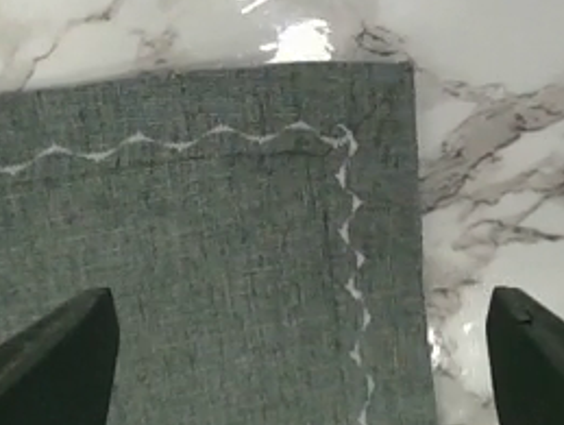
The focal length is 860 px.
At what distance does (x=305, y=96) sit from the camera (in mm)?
239

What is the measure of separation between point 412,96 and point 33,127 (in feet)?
0.34

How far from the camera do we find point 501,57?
246mm

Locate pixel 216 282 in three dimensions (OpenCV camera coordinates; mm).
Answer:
(-18, 20, 247)

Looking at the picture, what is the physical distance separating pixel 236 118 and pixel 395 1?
0.06 metres

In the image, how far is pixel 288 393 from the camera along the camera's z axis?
25.6 cm

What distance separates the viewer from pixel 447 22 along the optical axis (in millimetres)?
243

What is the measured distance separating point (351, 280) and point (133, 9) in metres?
0.10

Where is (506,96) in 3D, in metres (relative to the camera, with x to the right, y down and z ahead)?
(0.066, -0.034, 0.248)

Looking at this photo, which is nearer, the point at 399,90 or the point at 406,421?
the point at 399,90

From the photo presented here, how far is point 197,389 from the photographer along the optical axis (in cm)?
25.3

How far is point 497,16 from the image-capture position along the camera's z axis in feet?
0.80

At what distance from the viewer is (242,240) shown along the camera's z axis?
24.5cm

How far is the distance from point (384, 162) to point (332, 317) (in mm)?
48

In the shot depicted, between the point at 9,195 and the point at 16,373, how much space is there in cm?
14.0

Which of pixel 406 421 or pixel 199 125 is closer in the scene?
pixel 199 125

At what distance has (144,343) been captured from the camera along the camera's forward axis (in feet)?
0.82

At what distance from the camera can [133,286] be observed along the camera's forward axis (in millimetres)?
245

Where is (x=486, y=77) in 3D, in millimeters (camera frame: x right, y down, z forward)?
(60, -39, 246)

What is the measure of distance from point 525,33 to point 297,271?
9.6 centimetres
